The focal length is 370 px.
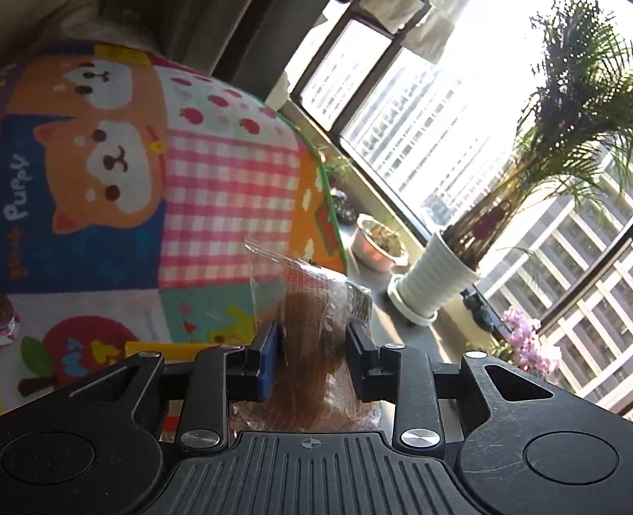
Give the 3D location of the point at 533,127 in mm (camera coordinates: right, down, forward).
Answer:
(1037, -602, 1480)

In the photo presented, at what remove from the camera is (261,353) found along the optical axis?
10.7 centimetres

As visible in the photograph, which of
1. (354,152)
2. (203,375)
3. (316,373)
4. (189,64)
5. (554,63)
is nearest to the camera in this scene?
(203,375)

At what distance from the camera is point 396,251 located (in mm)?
2059

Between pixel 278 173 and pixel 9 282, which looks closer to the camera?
pixel 9 282

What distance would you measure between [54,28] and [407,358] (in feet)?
2.783

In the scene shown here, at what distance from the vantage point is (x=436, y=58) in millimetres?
1803

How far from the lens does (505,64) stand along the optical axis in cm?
175.1

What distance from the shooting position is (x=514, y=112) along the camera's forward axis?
179.1 centimetres

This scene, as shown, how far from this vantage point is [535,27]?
4.772 feet

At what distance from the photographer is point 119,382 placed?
0.081m

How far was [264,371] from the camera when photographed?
10.3 cm

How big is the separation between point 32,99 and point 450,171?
2277 mm

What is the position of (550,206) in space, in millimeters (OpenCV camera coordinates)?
(1250, -257, 1697)

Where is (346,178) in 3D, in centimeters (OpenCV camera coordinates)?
(19.7, -50.7, 237.3)

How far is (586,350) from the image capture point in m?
1.551

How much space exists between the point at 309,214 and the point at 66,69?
40.7cm

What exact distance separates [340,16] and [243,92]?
9.382 feet

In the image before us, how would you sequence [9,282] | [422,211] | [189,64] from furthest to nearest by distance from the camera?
[422,211] → [189,64] → [9,282]

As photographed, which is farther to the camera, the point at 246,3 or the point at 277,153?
the point at 246,3

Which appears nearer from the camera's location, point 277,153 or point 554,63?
point 277,153

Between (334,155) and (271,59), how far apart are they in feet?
5.376

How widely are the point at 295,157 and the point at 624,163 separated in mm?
1696
